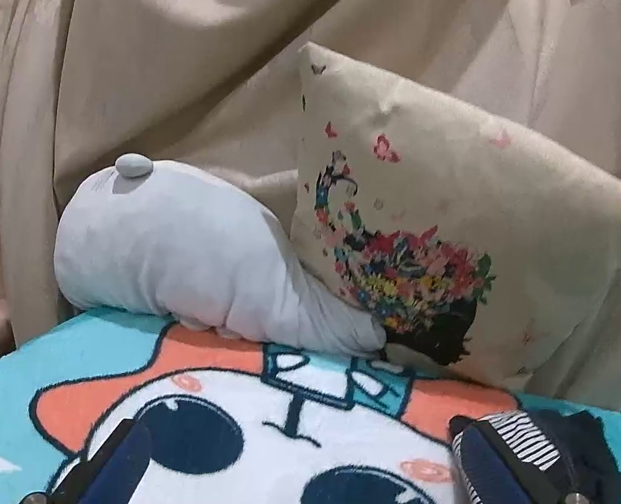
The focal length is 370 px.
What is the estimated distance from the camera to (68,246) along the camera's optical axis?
1.342 feet

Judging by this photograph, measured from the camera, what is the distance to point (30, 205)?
490 millimetres

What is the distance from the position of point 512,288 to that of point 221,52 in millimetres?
436

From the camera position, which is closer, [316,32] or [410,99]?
[410,99]

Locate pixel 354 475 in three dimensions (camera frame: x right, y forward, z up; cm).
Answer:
(3.4, 24.5, -16.9)

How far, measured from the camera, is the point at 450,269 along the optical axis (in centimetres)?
30.9

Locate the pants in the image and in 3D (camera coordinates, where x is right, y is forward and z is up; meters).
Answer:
[548, 444], at (0.179, 0.204, -0.134)

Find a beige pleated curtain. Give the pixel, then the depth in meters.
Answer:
(189, 29), 0.406 meters

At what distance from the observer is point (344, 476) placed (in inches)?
9.55

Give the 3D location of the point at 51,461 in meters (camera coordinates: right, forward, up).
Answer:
(-0.203, 0.200, -0.152)

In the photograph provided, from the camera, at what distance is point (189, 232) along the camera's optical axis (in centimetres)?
37.1

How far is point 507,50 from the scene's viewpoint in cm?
36.4

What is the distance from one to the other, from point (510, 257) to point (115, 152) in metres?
0.543

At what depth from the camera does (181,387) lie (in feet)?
1.063

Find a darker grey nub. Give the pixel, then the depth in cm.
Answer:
[134,167], 38.6 cm

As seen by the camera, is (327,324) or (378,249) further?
(327,324)

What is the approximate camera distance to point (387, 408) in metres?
0.325

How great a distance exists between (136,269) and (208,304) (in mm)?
94

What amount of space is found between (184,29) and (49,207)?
36.2cm

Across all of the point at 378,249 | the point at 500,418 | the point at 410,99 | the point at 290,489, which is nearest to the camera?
the point at 290,489
